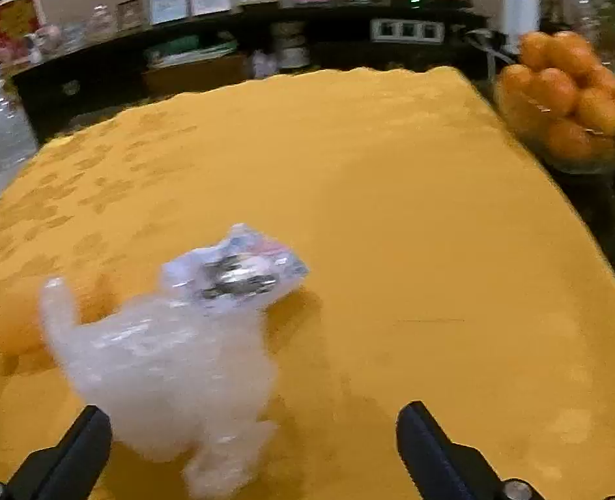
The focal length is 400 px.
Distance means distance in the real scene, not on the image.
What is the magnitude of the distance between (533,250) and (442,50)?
116.2 centimetres

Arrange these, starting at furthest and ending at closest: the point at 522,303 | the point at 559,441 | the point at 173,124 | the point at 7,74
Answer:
the point at 7,74 → the point at 173,124 → the point at 522,303 → the point at 559,441

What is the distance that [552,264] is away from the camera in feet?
0.802

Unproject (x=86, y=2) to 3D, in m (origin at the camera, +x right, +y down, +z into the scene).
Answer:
(-0.905, -1.143, 1.336)

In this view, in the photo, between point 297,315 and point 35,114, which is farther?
point 35,114

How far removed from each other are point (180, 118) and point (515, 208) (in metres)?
0.398

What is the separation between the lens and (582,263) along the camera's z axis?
23.6 centimetres

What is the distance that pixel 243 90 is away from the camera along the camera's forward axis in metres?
0.548

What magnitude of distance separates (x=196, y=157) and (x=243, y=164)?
57 millimetres

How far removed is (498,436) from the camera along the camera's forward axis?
0.519 feet

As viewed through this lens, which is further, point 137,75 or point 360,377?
point 137,75

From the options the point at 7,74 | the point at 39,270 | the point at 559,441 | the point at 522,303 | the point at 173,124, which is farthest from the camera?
the point at 7,74

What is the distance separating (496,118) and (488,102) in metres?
0.072

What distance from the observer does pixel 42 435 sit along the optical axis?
15.9cm

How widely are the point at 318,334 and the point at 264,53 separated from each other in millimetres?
1431

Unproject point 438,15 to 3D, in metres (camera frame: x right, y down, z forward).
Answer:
(0.453, -0.783, 1.123)

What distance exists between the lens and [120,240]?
0.286m

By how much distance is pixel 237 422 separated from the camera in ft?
0.462

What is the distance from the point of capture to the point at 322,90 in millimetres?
524

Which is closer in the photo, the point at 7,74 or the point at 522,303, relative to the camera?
the point at 522,303

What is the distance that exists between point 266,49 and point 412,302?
1.414m

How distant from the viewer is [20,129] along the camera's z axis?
4.898 ft

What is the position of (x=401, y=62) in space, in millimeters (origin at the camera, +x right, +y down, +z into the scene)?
(317, -613, 1187)
